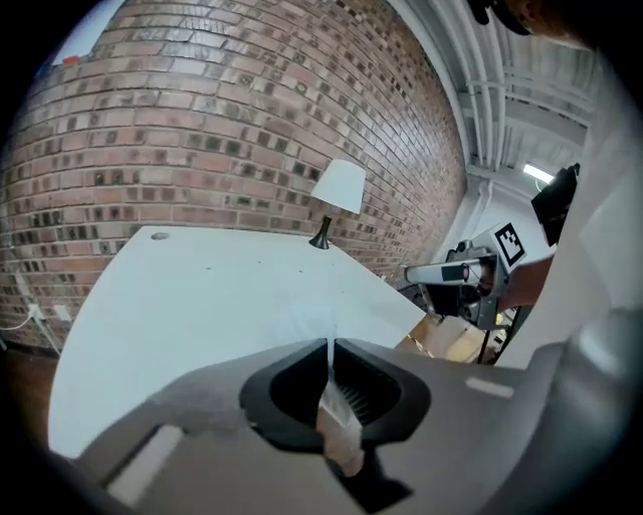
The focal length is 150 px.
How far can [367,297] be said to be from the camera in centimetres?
42.7

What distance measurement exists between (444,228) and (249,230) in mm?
3013

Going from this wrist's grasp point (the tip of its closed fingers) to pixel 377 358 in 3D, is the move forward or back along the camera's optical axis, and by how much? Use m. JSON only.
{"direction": "back", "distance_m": 0.036}

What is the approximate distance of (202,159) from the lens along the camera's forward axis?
355mm

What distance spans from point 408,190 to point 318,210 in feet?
2.764

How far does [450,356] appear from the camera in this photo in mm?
1385

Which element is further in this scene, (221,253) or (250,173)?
(250,173)

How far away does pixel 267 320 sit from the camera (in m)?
0.246

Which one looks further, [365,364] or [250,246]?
[250,246]

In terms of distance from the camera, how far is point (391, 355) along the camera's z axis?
7.5 cm

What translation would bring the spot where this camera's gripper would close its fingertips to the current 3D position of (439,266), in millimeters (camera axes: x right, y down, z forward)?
(140, -50, 62)

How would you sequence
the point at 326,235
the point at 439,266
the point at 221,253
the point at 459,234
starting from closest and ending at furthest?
the point at 439,266, the point at 221,253, the point at 326,235, the point at 459,234

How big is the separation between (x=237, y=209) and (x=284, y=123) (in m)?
0.370

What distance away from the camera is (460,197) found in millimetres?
2149

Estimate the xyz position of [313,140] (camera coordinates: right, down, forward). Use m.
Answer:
(-0.051, -0.504, 0.524)

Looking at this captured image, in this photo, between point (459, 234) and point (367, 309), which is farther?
point (459, 234)

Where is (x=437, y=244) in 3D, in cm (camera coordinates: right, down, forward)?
(207.8, -34.2, 247.3)

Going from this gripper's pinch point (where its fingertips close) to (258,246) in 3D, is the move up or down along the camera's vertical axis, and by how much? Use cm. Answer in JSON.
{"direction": "up", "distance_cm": 10.7}

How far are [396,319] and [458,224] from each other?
10.949 feet

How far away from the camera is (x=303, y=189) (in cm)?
62.3

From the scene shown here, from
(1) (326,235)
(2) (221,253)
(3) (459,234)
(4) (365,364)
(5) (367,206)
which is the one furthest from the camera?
(3) (459,234)

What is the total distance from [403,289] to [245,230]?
255.0 cm

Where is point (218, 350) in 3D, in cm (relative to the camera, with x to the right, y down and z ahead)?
(-14.8, 12.0, 16.6)

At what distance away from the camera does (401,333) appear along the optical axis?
325 mm

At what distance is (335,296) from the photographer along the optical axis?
1.250 ft

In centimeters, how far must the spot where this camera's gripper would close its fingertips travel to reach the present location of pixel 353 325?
21.5

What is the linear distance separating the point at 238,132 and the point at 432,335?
2.525 metres
